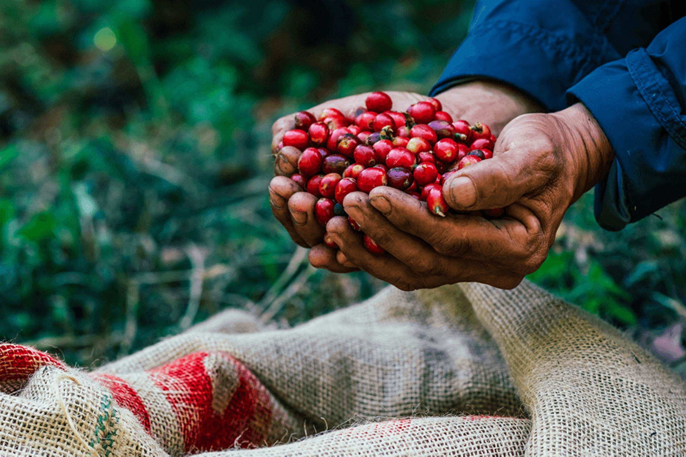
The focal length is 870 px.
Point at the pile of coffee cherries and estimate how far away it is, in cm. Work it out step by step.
Pixel: (383, 153)
Endpoints: (278, 147), (495, 143)
Apparent size = sqrt((495 - 278)**2 + (147 - 143)**2) = 217 px
True size ~ 14.5 cm
Depth = focal length * true size / apparent size = 870 * 14.5 / 217 = 58.1 cm
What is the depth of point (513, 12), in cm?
67.2
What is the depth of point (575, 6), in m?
0.66
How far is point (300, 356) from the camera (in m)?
0.64
